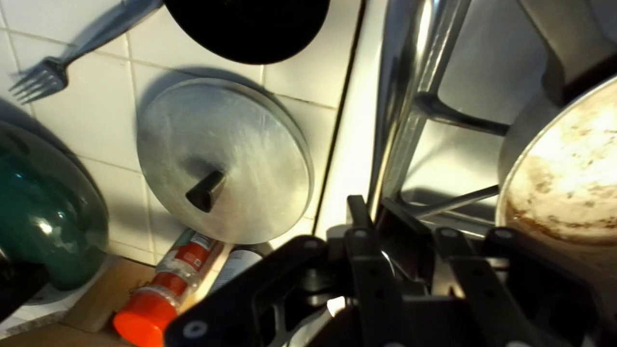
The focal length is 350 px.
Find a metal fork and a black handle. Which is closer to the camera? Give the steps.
Metal fork: pixel (44, 81), depth ≈ 30.4 cm
Black handle: pixel (202, 195), depth ≈ 26.8 cm
Depths: 26.8 < 30.4
Closer: black handle
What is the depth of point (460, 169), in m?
0.288
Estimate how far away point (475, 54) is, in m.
0.241
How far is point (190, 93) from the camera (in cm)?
26.1
